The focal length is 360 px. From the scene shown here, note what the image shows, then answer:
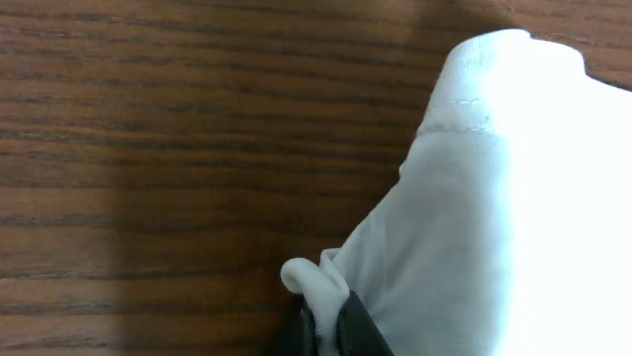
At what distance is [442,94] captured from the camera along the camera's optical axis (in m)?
0.101

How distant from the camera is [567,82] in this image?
0.350 ft

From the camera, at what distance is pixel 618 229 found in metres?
0.107

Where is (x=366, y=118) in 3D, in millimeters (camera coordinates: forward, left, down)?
(99, -14, -17)

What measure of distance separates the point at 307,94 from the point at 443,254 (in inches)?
2.24

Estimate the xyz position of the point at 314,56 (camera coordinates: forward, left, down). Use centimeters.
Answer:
(9.7, 0.0, -3.3)

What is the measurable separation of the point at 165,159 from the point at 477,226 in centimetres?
8.5

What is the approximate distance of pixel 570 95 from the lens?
4.19 inches

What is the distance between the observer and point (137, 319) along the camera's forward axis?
92mm

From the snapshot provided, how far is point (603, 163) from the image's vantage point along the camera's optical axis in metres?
0.107

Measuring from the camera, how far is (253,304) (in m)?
0.095

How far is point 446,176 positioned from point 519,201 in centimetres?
2.4

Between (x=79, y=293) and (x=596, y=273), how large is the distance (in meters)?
0.146

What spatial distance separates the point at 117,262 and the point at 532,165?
11.7cm

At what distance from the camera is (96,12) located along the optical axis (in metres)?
0.090

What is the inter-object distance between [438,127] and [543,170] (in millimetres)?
35

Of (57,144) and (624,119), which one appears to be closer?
(57,144)

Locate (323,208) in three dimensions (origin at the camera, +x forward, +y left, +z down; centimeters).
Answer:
(9.8, -0.2, 0.8)

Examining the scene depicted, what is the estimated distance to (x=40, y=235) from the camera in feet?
0.290

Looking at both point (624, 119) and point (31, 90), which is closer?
point (31, 90)
